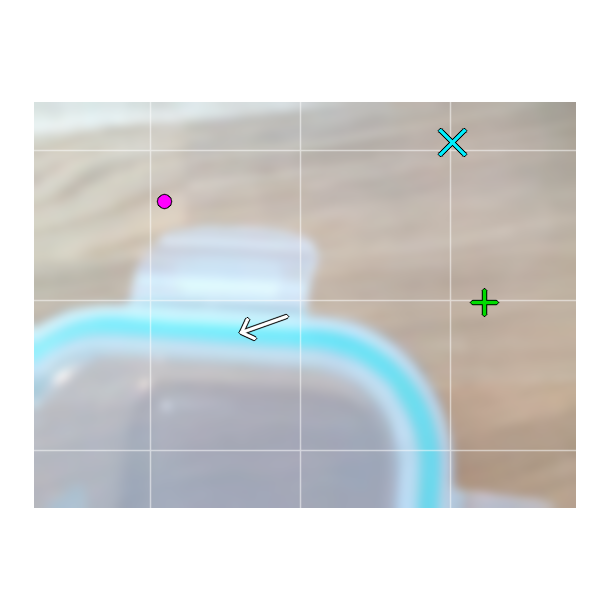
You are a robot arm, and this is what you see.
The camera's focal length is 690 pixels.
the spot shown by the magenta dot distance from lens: 0.257 m
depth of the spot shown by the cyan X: 0.239 m
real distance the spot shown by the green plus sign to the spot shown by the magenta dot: 0.122 m
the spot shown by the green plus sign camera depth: 0.231 m
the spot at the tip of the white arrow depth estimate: 0.233 m
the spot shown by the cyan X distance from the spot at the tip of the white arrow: 0.099 m
